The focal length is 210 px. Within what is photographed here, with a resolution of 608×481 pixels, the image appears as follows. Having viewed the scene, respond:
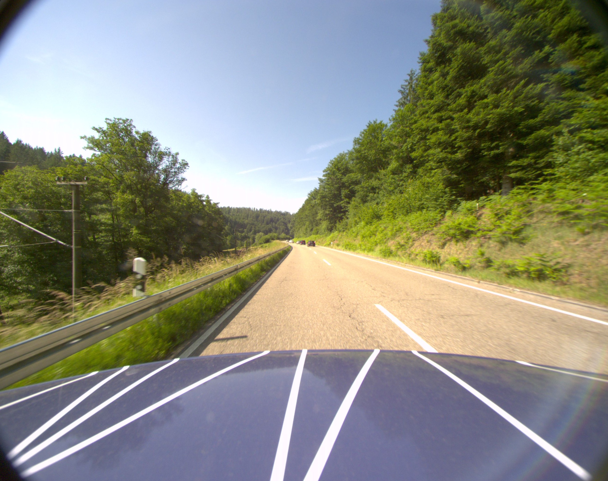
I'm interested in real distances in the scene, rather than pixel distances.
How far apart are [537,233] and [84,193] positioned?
140 ft

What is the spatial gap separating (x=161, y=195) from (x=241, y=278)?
37196 mm

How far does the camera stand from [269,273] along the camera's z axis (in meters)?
11.4

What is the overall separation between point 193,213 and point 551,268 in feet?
210

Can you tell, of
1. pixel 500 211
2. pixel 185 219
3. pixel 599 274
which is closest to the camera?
pixel 599 274

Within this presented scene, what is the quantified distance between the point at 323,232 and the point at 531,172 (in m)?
62.4

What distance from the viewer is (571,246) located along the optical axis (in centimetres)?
570

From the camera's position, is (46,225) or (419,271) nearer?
(419,271)

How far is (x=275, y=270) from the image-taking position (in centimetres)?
1243

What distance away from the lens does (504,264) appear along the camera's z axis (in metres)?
6.67

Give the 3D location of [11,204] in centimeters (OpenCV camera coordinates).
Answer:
(-3211, -414, 2336)

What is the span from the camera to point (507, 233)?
24.6ft

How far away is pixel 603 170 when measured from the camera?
684cm

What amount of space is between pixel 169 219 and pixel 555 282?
207ft

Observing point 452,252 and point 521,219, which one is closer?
point 521,219

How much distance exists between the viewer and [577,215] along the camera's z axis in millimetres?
5597

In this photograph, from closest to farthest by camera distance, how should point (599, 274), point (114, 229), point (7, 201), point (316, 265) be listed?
1. point (599, 274)
2. point (316, 265)
3. point (7, 201)
4. point (114, 229)

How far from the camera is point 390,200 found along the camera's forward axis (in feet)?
80.4

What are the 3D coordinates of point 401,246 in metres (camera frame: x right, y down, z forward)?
(6.54, 0.26, 14.44)

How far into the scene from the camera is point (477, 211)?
34.1 feet

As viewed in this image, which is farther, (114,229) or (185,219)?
(185,219)

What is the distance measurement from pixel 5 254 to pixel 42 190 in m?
7.79

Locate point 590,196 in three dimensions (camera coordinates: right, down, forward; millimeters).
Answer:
(8547, -1382, 6401)
